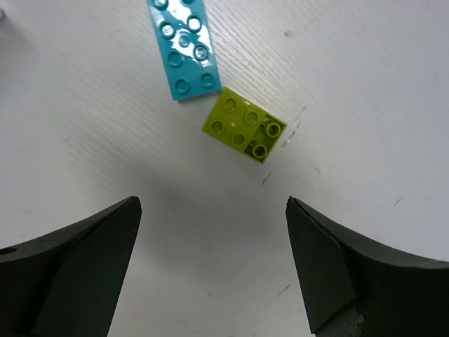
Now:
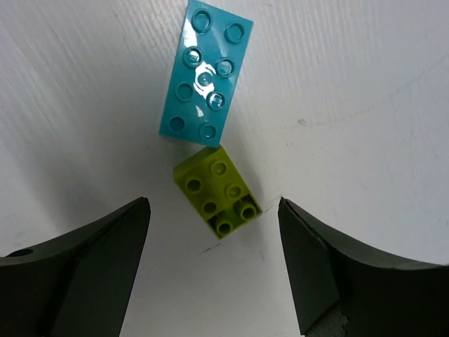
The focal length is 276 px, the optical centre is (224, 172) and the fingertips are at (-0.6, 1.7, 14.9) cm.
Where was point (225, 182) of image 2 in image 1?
[240, 112]
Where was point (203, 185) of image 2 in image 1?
[224, 123]
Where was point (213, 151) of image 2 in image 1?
[220, 92]
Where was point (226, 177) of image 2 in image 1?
[239, 109]
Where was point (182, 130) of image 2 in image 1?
[187, 89]
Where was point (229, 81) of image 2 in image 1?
[202, 32]
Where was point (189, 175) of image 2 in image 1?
[210, 121]
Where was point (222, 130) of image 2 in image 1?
[217, 73]
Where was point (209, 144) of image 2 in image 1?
[214, 89]
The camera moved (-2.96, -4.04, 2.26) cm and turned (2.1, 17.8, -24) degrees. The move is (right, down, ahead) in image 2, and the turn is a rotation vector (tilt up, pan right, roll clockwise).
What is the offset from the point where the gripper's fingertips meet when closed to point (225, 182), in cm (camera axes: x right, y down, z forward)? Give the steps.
In image 1: (240, 112)
Lens distortion: small
With the camera's turn undone = (240, 112) rotated by (-2.1, -17.8, 24) degrees = (177, 115)
Disparity in y = 115 − 182 = -67 px
Pixels from centre = 115 − 172 = -57 px
Depth = (focal length × move down − pixels from centre × move ahead) ÷ disparity = (276 × (-4.04) − (-57) × 2.26) ÷ (-67) = (-1115.04 − (-128.82)) ÷ (-67) = -986.22 ÷ (-67) = 14.7 cm
Right of the camera = (x − centre x) × depth ÷ focal length = (225 − 224) × 14.7 ÷ 276 = 0.1 cm
Down from the camera = (y − centre y) × depth ÷ focal length = (182 − 172) × 14.7 ÷ 276 = 0.5 cm
Offset = (right, down, depth) − fingertips = (0.1, 0.5, 14.7) − (-0.6, 1.7, 14.9) = (0.7, -1.2, -0.2) cm
Would the fingertips close on that exact spot? maybe
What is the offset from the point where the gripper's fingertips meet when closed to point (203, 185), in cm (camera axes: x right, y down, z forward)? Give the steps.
In image 1: (224, 123)
Lens distortion: small
With the camera's turn undone = (224, 123) rotated by (-2.1, -17.8, 24) degrees = (157, 118)
Disparity in y = 118 − 185 = -67 px
Pixels from centre = 118 − 172 = -54 px
Depth = (focal length × move down − pixels from centre × move ahead) ÷ disparity = (276 × (-4.04) − (-54) × 2.26) ÷ (-67) = (-1115.04 − (-122.04)) ÷ (-67) = -993 ÷ (-67) = 14.8 cm
Right of the camera = (x − centre x) × depth ÷ focal length = (203 − 224) × 14.8 ÷ 276 = -1.1 cm
Down from the camera = (y − centre y) × depth ÷ focal length = (185 − 172) × 14.8 ÷ 276 = 0.7 cm
Offset = (right, down, depth) − fingertips = (-1.1, 0.7, 14.8) − (-0.6, 1.7, 14.9) = (-0.5, -1.0, -0.1) cm
Would the fingertips close on that exact spot? maybe
